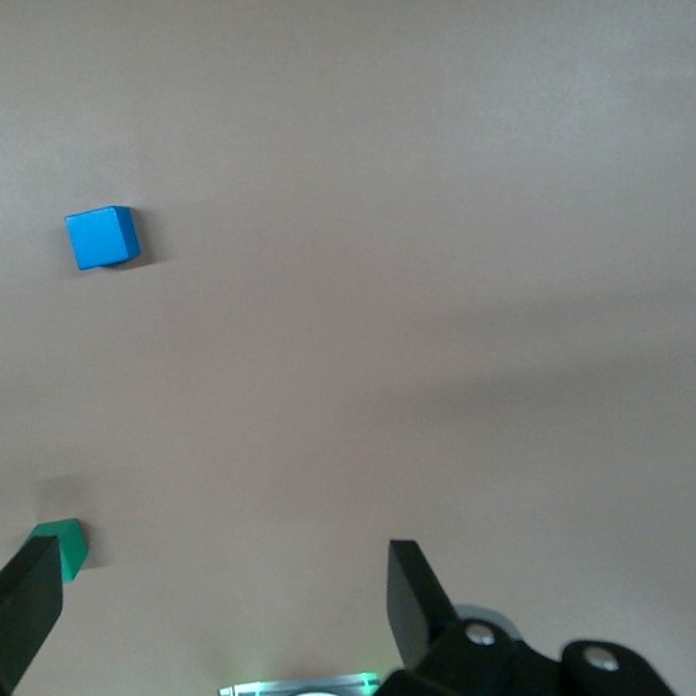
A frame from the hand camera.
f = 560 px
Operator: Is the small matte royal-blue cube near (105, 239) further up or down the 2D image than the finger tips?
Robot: up
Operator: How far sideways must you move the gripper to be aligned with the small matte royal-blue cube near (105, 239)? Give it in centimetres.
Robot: 13 to the left
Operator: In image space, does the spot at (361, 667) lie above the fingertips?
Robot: no
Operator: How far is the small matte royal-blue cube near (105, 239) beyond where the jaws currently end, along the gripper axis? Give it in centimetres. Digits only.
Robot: 36
